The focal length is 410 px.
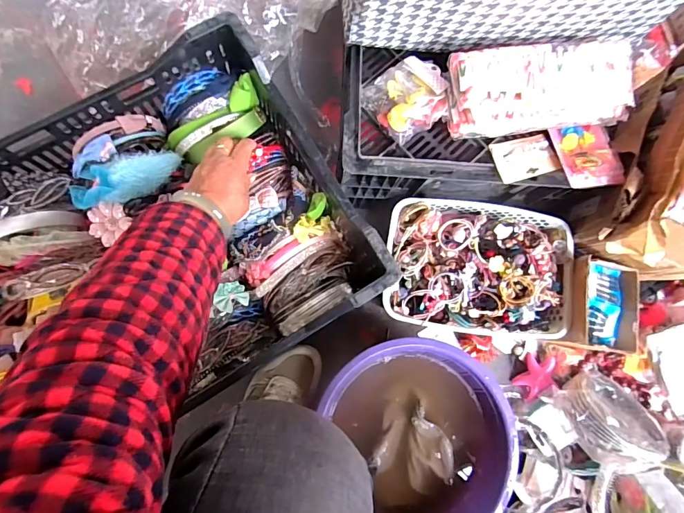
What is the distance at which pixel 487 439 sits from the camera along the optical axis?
0.611 meters

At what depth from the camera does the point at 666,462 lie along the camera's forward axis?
1.967ft

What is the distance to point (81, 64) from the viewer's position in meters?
0.705

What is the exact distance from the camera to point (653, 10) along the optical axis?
19.37 inches

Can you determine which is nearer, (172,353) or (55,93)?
(172,353)

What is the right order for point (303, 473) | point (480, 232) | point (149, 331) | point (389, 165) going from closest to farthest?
point (303, 473) → point (149, 331) → point (389, 165) → point (480, 232)

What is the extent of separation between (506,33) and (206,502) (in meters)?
0.589

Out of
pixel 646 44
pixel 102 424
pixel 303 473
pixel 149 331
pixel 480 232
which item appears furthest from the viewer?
pixel 646 44

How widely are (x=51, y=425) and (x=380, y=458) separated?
1.703 feet

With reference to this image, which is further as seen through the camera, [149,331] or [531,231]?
[531,231]

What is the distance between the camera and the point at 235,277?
1.910ft

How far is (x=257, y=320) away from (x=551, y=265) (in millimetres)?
469

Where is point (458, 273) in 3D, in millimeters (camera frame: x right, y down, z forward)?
(174, 25, 609)

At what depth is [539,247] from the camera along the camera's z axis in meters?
0.657

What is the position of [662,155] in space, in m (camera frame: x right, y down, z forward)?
(0.409, -0.128, 0.519)

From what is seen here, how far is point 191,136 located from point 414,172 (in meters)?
0.306

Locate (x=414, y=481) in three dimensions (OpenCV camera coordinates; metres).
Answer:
(0.110, 0.344, 0.622)

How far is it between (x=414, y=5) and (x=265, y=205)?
0.979ft

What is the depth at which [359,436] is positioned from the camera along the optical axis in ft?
2.015

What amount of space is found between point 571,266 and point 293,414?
547mm

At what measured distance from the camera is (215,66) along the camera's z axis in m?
0.562

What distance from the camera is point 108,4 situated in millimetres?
637

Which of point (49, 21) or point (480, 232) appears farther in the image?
point (49, 21)
